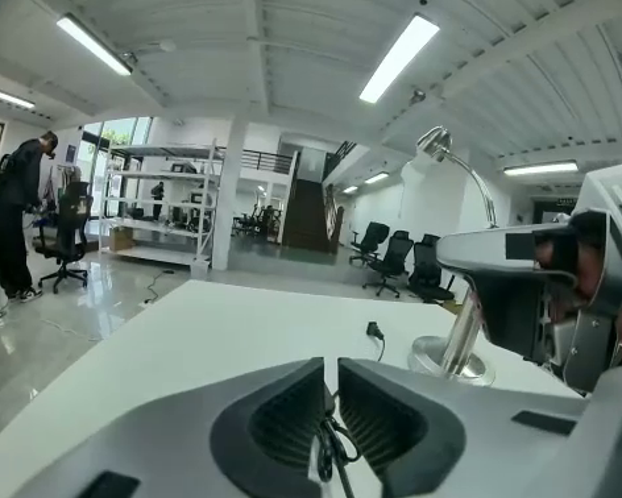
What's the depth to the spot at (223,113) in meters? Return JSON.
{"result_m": 2.98}

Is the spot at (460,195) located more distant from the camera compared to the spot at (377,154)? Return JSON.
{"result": false}

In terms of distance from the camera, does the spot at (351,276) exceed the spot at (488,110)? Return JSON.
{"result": true}

